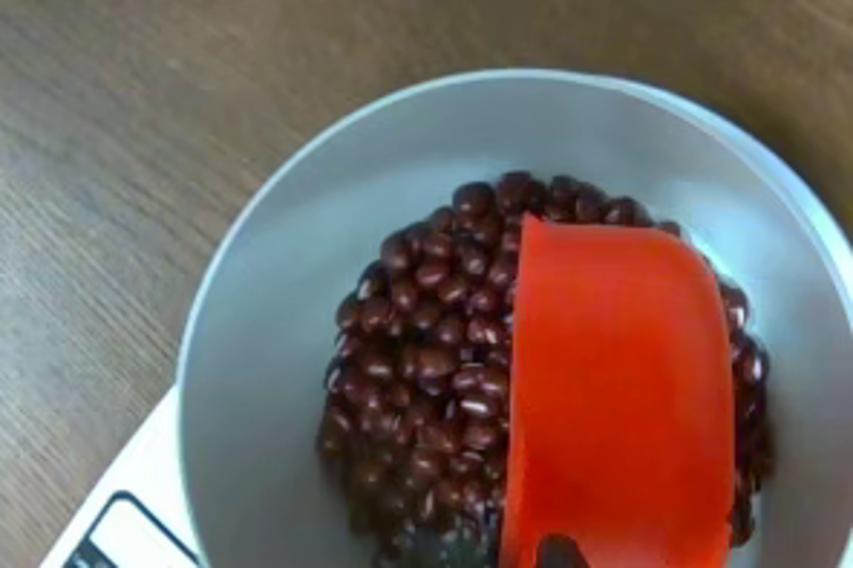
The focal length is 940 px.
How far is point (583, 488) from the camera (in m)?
0.10
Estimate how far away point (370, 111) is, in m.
0.17
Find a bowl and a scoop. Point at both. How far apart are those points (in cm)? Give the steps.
Bowl: at (468, 125), depth ≈ 17.8 cm
Scoop: at (623, 387), depth ≈ 10.9 cm
Offset in the image plane ≈ 4.5 cm
Depth offset = 17.8 - 10.9 = 6.9 cm
Distance = sqrt(offset in the image plane^2 + depth offset^2) = sqrt(4.5^2 + 6.9^2) = 8.2 cm
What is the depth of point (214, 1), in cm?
27.0
